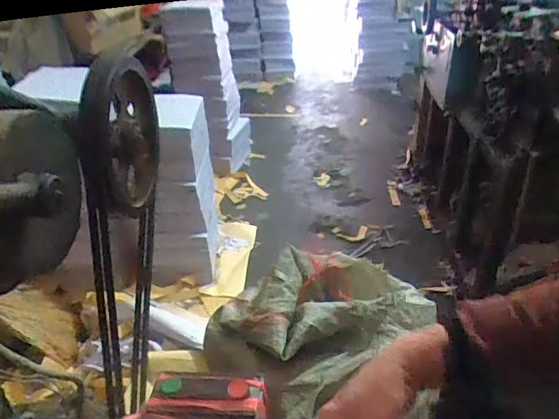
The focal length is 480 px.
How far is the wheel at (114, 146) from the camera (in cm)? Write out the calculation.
Opposite edges: (120, 54), (119, 214)
Real size ≈ 36.1 cm
Size in the image = √((120 − 119)² + (214 − 54)²) = 160 px
Depth = focal length × real size ÷ size in the image = 480 × 36.1 ÷ 160 = 108.3 cm
